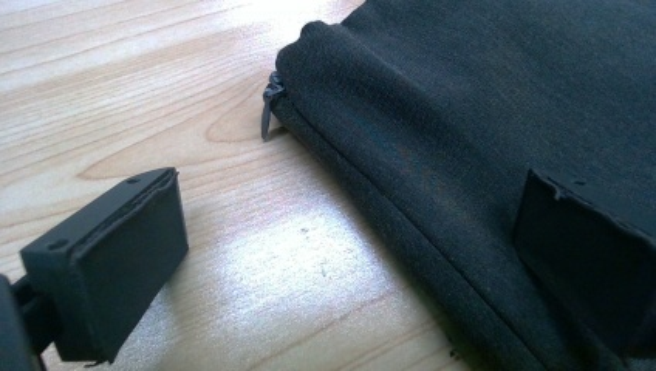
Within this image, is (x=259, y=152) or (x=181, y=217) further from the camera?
(x=259, y=152)

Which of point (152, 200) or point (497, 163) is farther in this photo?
point (497, 163)

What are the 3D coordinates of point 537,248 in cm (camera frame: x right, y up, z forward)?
(4.9, -1.5, 7.8)

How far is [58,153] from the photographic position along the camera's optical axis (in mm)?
106

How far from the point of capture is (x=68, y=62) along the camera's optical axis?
0.394ft

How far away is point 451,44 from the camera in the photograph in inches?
4.42

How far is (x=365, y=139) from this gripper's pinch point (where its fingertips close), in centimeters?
2.4

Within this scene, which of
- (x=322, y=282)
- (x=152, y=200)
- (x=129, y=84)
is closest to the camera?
(x=152, y=200)

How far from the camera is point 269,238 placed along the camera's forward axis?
0.097m

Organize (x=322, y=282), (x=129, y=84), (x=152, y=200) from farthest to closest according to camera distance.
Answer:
(x=129, y=84) > (x=322, y=282) > (x=152, y=200)

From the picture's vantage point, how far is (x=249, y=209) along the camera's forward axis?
10.0cm

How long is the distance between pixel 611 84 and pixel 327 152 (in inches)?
3.78

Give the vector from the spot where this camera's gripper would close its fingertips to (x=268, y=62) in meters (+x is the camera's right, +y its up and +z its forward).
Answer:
(-0.032, 0.047, 0.012)

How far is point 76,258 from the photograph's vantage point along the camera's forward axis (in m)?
0.052

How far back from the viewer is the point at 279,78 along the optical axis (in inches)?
4.00

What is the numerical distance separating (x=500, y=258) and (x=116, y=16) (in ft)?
0.519

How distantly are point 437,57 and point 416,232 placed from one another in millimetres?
61

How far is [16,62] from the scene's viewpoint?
0.392 ft

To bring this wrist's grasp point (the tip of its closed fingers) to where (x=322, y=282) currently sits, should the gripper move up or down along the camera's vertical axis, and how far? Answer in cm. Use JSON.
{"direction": "down", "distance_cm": 2.5}

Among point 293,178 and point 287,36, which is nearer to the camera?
point 293,178

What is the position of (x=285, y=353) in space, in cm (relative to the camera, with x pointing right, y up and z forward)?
(-1.1, -4.3, 8.6)

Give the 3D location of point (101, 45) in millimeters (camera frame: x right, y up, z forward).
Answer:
(-84, 52, 124)

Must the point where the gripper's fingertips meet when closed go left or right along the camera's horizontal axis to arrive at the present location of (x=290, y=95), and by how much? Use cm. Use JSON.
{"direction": "left", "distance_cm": 2.1}

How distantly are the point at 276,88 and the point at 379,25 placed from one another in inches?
1.77

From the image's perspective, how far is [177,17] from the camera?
0.429 feet

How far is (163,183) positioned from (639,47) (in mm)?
157
